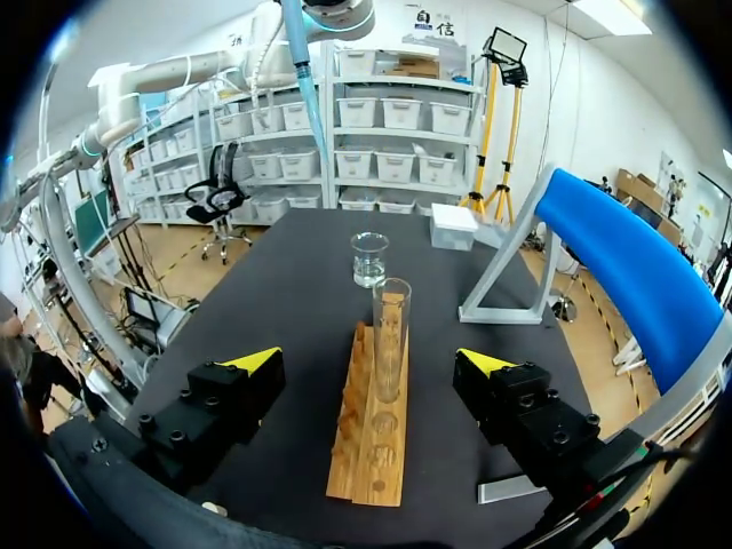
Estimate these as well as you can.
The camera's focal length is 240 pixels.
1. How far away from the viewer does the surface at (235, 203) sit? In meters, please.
1.682 meters
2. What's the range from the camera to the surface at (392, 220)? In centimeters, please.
68.7 centimeters
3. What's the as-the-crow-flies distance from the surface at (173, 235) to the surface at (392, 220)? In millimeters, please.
2988 millimeters
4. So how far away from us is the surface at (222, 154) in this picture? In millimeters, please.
1600 millimeters
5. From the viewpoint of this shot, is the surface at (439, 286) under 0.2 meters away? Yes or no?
no
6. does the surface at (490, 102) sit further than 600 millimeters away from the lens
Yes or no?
yes
